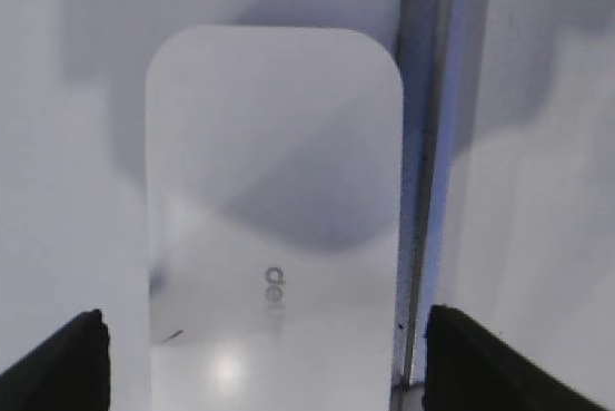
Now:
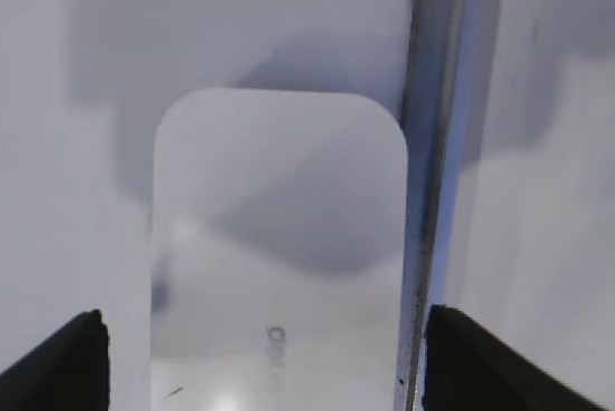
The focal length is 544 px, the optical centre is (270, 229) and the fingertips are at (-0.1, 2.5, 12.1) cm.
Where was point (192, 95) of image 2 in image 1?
[186, 37]
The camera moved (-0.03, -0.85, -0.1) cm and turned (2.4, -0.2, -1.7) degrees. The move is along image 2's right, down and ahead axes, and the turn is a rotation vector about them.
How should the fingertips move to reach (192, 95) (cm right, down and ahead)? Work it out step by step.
Match in image 1: (186, 37)
Lens distortion: small
Without the rotation = (186, 37) rotated by (-2.4, 0.2, 1.7) degrees = (194, 60)
Shift in y = 60 - 95 = -35 px
Pixels from centre = 60 - 229 = -169 px
Depth = (focal length × move down - pixels from centre × move ahead) / shift = (544 × (-0.85) - (-169) × (-0.1)) / (-35) = (-462.4 - 16.9) / (-35) = -479.3 / (-35) = 13.7 cm
Right of the camera = (x - centre x) × depth / focal length = (192 - 270) × 13.7 / 544 = -2.0 cm
Down from the camera = (y - centre y) × depth / focal length = (95 - 229) × 13.7 / 544 = -3.4 cm
Offset = (right, down, depth) - fingertips = (-2.0, -3.4, 13.7) - (-0.1, 2.5, 12.1) = (-1.9, -5.9, 1.6) cm
Between the fingers? no
